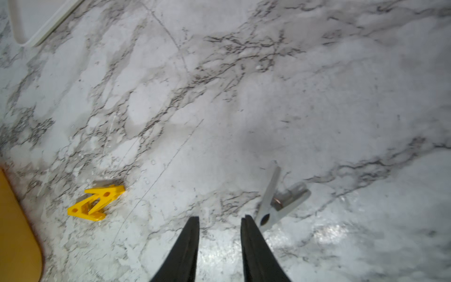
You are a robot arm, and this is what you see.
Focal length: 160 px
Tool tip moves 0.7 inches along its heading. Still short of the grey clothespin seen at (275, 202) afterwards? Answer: yep
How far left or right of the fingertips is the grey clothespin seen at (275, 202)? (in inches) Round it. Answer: 2 inches right
